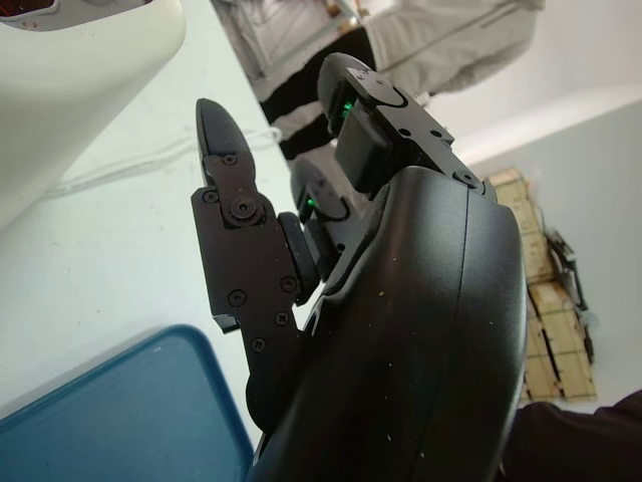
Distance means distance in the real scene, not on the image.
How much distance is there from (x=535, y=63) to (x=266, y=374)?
3168 mm

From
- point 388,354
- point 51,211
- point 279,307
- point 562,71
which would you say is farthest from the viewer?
point 562,71

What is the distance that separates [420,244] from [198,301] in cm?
25.3

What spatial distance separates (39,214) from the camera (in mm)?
198

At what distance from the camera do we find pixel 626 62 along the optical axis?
6.748 feet

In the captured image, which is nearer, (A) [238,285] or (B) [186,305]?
(A) [238,285]

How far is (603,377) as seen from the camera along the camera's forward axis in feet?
7.735

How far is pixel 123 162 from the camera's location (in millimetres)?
261

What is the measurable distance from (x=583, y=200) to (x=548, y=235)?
34.1 centimetres

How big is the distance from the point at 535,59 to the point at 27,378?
3.212 meters

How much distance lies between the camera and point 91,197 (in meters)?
0.230

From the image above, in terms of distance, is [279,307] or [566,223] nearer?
[279,307]

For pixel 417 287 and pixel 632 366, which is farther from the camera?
pixel 632 366

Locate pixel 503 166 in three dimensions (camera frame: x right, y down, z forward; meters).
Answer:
(1.551, -0.554, 2.415)

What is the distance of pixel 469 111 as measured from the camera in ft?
8.459

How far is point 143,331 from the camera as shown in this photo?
0.229m

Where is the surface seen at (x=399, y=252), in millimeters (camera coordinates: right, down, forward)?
(18, 4, 62)

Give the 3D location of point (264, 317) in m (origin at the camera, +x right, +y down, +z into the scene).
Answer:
(-0.011, 0.020, 0.073)

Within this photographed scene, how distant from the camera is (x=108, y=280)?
0.721ft

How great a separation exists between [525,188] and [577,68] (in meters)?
0.957

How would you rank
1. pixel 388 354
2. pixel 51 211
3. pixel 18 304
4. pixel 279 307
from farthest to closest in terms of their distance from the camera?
pixel 51 211 > pixel 18 304 > pixel 279 307 > pixel 388 354

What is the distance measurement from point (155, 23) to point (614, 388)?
3.607m

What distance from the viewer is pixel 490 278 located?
6.2cm
